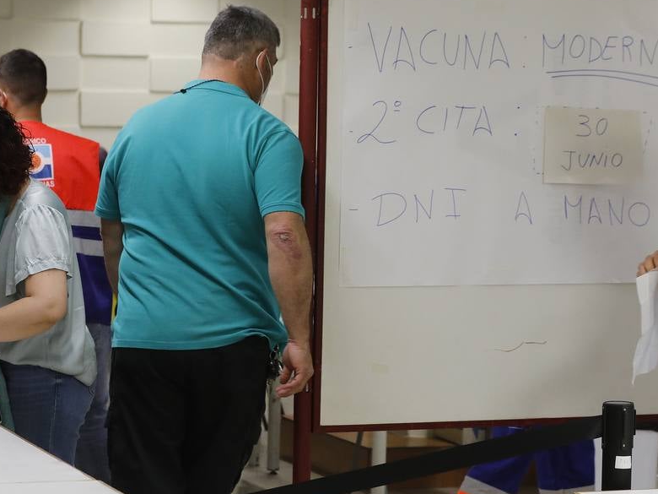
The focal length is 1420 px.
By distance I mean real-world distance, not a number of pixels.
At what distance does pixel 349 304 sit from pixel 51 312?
35.7 inches

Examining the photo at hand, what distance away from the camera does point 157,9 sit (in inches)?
372

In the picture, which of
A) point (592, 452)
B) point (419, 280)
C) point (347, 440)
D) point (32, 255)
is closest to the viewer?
point (32, 255)

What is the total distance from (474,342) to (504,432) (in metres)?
1.60

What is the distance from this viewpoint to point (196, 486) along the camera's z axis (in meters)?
3.62

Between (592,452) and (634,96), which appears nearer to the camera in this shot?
(634,96)

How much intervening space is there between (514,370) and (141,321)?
1094mm

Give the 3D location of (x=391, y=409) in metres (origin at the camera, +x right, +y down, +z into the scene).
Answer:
(0.17, 0.44, 3.87)

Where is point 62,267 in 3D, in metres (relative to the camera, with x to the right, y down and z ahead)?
(-0.61, 0.05, 3.26)

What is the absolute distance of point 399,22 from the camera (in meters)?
3.78

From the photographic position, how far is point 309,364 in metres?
3.57

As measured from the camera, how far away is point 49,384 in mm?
3408

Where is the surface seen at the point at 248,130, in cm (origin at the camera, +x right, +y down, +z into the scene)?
(-20, -29, 350)

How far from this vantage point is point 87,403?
3494mm

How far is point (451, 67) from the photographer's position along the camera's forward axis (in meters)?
3.85

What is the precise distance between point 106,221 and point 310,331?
2.01ft

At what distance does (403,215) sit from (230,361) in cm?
66

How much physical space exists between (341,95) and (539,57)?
0.60m

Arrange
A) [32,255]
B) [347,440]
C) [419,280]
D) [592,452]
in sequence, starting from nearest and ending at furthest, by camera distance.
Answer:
[32,255], [419,280], [592,452], [347,440]

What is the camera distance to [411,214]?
3835mm

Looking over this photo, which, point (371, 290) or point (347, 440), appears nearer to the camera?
point (371, 290)

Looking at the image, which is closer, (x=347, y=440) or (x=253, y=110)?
(x=253, y=110)

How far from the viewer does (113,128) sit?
942 centimetres
